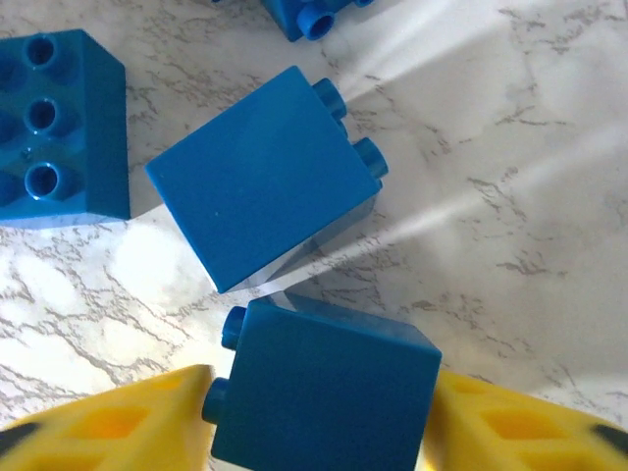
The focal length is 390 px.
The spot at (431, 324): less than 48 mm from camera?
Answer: No
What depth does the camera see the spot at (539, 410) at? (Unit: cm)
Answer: Approx. 6.9 cm
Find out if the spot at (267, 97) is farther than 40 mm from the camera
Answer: Yes
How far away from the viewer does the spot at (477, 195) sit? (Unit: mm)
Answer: Approx. 103 mm
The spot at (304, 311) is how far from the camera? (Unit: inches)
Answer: Approx. 3.0 in
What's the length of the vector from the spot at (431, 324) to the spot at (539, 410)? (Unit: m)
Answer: Approx. 0.036 m
